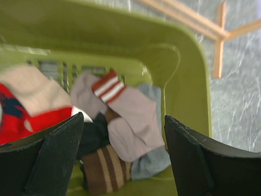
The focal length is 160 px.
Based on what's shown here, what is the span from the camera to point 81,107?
290 millimetres

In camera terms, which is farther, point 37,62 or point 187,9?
point 187,9

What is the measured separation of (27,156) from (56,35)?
232mm

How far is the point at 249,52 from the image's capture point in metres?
0.65

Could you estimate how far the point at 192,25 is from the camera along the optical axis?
481 millimetres

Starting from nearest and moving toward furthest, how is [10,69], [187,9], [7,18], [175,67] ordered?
[7,18] → [10,69] → [175,67] → [187,9]

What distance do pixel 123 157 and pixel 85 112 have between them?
0.10m

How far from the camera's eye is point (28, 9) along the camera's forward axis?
0.19m

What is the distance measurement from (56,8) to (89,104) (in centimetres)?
16.8

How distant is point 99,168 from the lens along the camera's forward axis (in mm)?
267

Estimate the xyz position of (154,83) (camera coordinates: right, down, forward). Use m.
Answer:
(0.057, -0.037, 0.380)

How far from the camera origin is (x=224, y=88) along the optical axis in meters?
0.56

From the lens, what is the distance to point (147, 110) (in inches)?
13.09

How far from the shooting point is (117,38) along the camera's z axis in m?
0.27

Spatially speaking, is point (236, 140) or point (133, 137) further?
point (236, 140)

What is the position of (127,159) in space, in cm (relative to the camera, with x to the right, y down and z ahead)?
(-0.4, 10.4, 27.8)

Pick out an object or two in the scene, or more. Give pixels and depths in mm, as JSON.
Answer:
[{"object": "taupe socks", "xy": [136, 118], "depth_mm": 318}, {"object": "brown striped sock", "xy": [102, 167], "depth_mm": 269}, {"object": "red sock", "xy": [37, 118], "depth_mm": 236}]

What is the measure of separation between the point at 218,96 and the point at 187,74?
0.31m
